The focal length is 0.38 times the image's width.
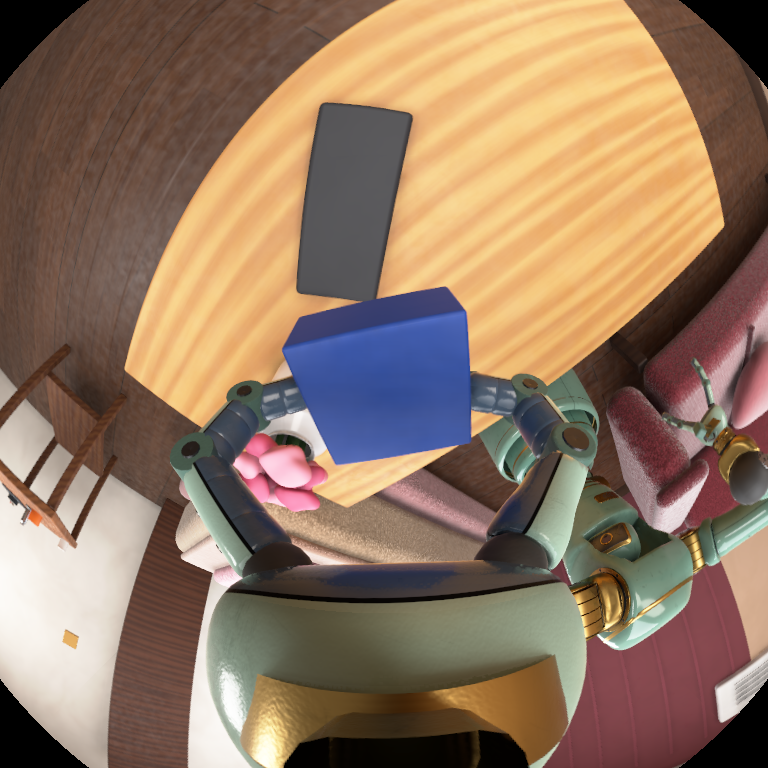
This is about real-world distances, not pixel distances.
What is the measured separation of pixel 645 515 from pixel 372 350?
1.668 meters

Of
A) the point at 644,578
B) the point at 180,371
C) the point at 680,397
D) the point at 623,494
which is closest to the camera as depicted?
the point at 644,578

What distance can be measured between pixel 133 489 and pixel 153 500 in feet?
0.692

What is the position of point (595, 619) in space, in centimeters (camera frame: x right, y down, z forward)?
(28.5, 31.7, 22.6)

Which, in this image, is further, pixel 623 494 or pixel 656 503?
pixel 623 494

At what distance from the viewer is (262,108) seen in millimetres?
240

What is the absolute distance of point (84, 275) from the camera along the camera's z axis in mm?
722

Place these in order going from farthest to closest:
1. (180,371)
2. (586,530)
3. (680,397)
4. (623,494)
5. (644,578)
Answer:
(623,494) → (680,397) → (180,371) → (586,530) → (644,578)

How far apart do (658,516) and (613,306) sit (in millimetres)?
777

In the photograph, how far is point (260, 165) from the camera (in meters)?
0.293

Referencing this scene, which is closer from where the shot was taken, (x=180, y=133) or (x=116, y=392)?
(x=180, y=133)

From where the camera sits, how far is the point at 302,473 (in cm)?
29.8

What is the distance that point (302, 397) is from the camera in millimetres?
74

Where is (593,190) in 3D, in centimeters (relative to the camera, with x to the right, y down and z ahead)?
(33.0, -30.4, 30.3)

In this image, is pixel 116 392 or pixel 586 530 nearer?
pixel 586 530

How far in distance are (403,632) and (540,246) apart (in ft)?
1.587

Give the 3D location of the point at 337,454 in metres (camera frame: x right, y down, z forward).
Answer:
(-0.014, 0.022, 0.087)

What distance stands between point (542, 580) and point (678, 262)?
2.414 ft

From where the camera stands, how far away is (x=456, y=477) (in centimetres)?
152.2

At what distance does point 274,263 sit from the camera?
1.255ft

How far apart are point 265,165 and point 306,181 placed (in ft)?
0.214

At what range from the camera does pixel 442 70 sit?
0.216m

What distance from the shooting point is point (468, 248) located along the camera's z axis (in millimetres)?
378
